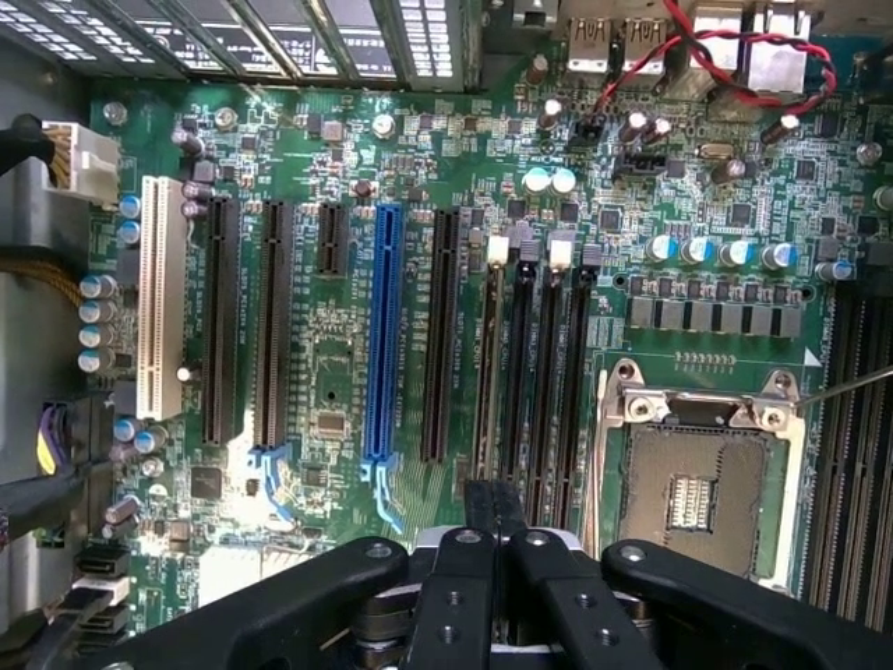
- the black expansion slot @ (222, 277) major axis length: 0.09 m
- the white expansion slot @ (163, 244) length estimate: 0.08 m
